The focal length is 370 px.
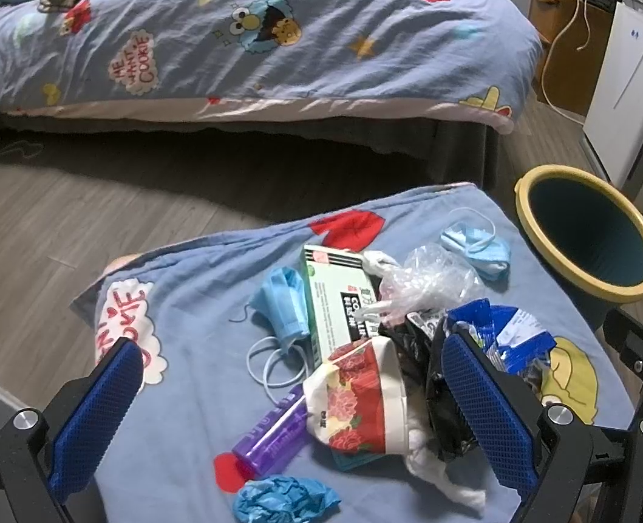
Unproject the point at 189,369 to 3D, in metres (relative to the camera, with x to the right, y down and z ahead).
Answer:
(-0.122, 0.103, 0.326)

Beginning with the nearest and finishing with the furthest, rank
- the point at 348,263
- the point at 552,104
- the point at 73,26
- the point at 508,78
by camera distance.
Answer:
the point at 348,263 < the point at 508,78 < the point at 73,26 < the point at 552,104

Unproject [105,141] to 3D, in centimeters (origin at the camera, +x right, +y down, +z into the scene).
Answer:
(-68.5, -37.5, 100.5)

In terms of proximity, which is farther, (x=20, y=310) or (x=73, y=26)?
(x=73, y=26)

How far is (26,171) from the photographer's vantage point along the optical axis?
3.078 ft

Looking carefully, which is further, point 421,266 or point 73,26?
point 73,26

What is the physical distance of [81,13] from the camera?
2.174ft

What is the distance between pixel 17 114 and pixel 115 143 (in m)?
0.417

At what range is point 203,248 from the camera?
414 millimetres

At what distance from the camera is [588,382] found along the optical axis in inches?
12.10

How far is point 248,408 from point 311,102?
51.3 centimetres

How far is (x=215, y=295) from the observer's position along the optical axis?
0.378 meters

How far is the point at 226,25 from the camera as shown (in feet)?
1.992

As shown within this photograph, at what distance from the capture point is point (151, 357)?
1.079 feet

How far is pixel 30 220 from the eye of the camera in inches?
30.98

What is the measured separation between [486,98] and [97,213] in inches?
34.36

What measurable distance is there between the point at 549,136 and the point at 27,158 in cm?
186.5

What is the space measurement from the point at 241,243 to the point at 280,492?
269 millimetres

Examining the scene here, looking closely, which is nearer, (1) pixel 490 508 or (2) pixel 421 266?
(1) pixel 490 508

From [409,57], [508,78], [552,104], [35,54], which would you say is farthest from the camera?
[552,104]

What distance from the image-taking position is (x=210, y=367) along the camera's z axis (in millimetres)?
330

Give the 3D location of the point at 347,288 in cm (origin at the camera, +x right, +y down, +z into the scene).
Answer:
(2.5, 2.6, 35.8)

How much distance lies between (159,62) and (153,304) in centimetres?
59.9
